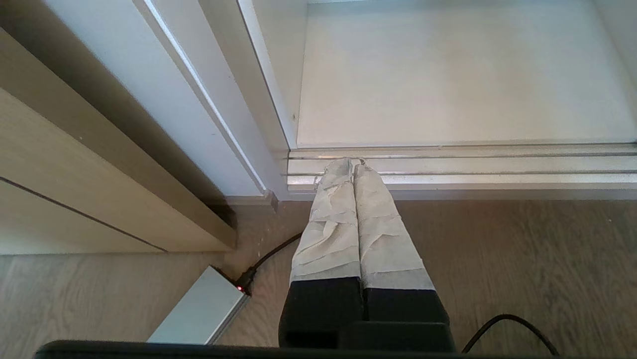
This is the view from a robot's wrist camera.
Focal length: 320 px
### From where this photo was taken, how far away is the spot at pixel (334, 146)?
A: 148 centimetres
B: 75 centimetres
B

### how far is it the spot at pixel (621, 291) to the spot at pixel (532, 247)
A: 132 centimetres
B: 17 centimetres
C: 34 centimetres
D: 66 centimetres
B

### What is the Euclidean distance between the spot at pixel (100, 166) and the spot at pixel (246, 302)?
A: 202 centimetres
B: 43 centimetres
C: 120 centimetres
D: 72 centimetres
B

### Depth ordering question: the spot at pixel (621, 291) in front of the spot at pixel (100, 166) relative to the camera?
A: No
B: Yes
A

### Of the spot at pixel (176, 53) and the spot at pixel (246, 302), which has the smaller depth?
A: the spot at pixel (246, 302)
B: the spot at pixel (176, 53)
B

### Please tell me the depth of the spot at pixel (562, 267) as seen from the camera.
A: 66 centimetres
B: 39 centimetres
A

